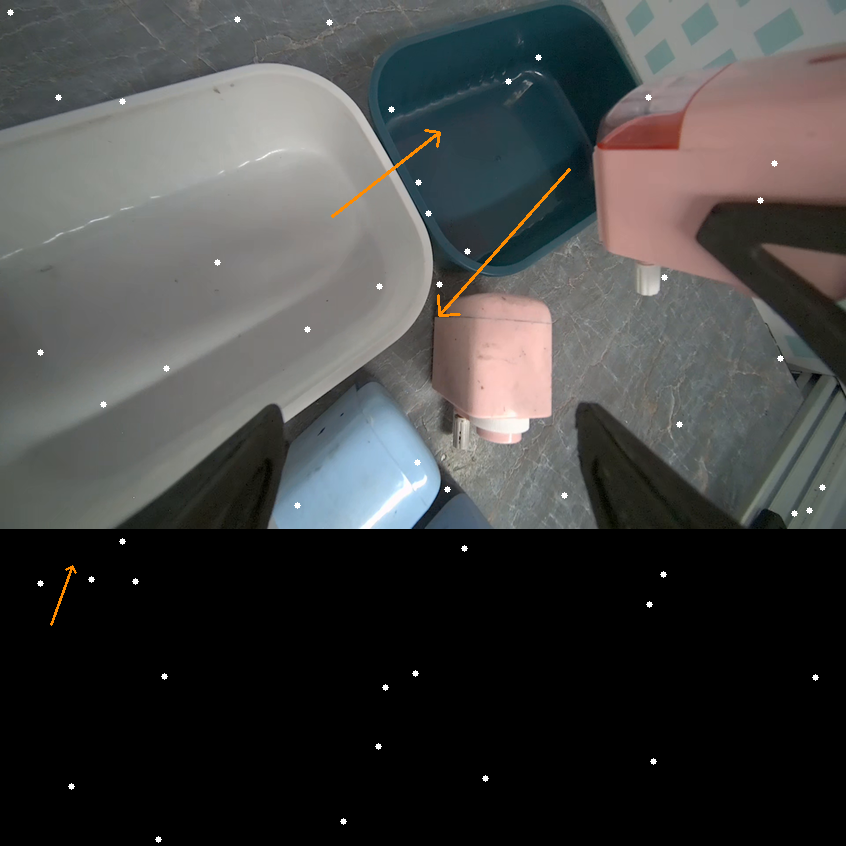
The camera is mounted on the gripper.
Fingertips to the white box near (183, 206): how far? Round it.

20 cm.

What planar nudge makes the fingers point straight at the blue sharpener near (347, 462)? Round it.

3 cm to the left; 5 cm down.

